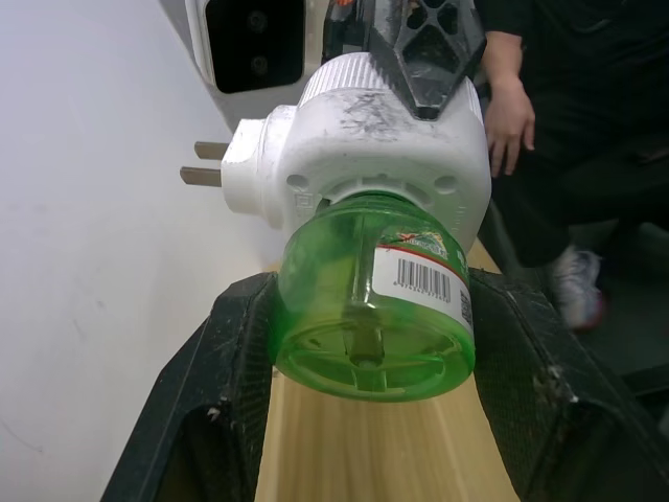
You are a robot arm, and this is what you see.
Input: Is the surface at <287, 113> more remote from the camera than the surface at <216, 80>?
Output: nope
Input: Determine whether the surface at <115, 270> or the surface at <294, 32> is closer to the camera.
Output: The surface at <294, 32> is nearer the lens.
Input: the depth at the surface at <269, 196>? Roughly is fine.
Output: Looks like 11 centimeters.
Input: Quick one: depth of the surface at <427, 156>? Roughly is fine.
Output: It's 9 centimeters away.
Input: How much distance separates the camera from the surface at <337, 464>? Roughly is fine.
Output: Estimated at 32 centimeters.
